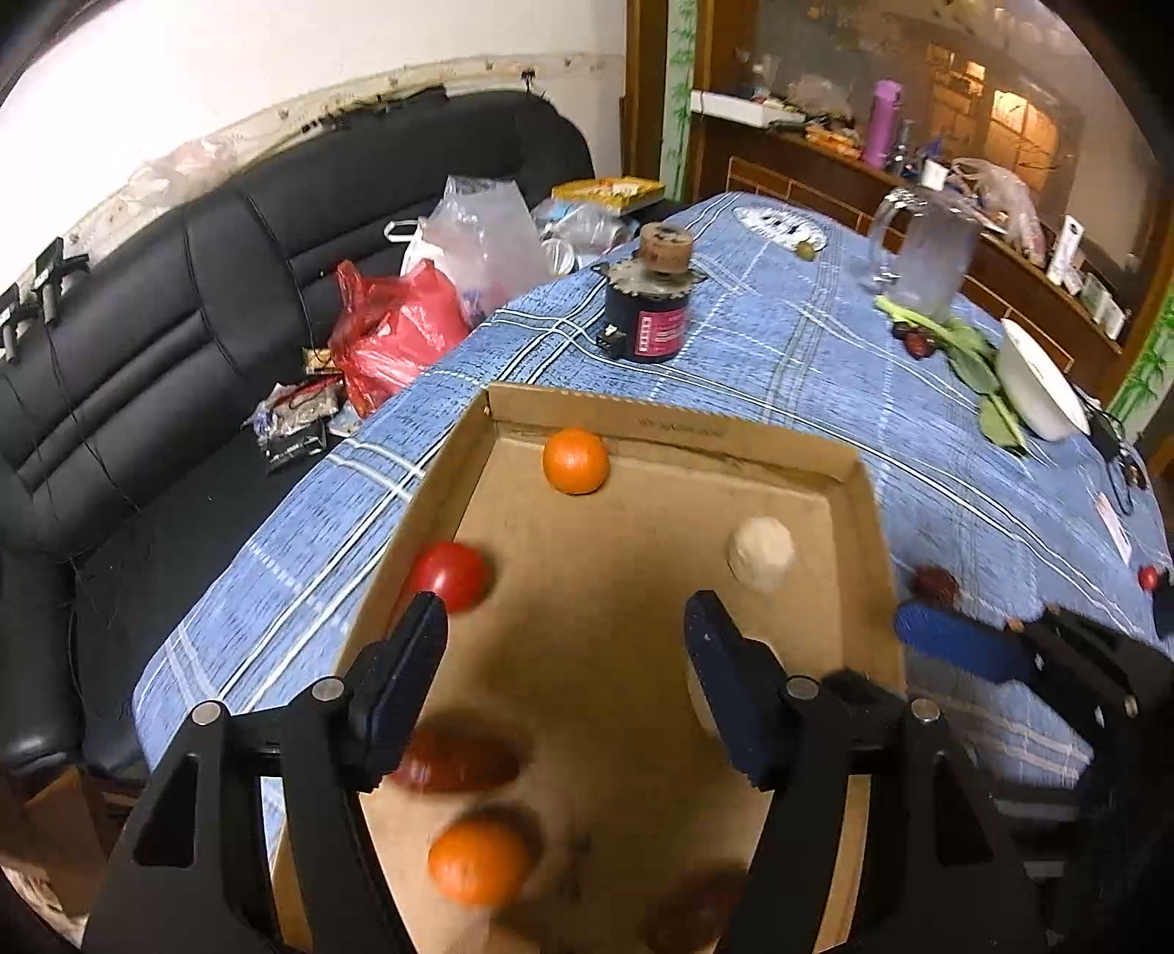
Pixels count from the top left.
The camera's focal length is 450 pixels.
**Can you confirm whether the tangerine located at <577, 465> is wider than 7 centimetres?**
no

**To reach the cardboard box located at <572, 650> in this image, which way should the tangerine go vertically?**
down

**What should the robot do to move the cardboard box located at <572, 650> to where the dark red round fruit located at <450, 571> is? Give the distances along the camera's left/right, up/down and forward/back. Report lengths in cm.**
4.8 to the left, 3.4 up, 0.6 back

